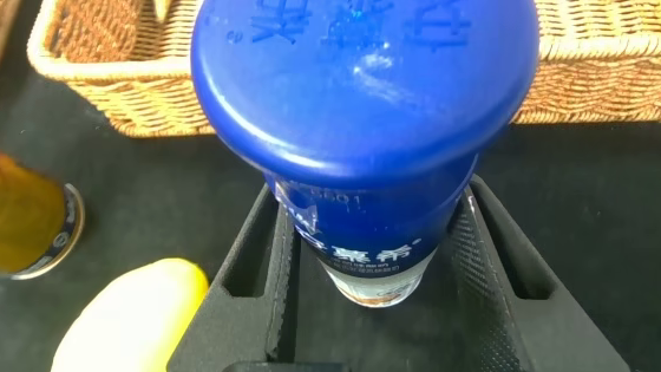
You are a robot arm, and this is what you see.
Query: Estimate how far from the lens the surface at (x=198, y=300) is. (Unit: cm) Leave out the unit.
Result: 18.2
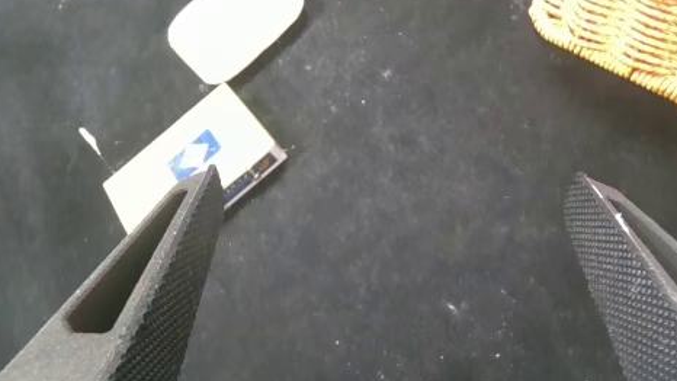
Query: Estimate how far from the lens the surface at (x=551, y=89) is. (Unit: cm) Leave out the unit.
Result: 24.0
